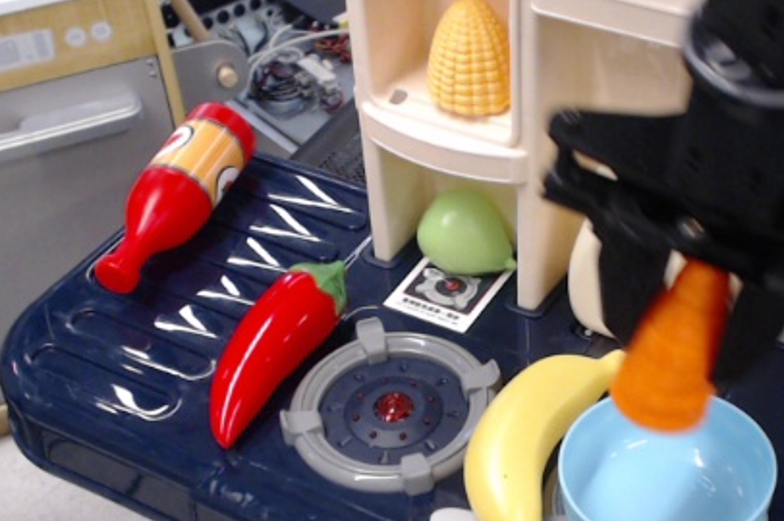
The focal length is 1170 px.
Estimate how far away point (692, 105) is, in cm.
28.4
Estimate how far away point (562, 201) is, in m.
0.336
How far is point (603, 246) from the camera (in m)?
0.328
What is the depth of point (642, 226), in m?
0.322
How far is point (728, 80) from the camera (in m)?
0.264
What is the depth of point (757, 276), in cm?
31.5
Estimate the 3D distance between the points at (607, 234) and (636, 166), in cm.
2.3
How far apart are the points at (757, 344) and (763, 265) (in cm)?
2.5
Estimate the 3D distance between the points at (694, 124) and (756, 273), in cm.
4.8
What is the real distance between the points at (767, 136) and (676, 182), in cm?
3.1
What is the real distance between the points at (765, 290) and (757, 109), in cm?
5.5
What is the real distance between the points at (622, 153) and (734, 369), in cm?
7.4
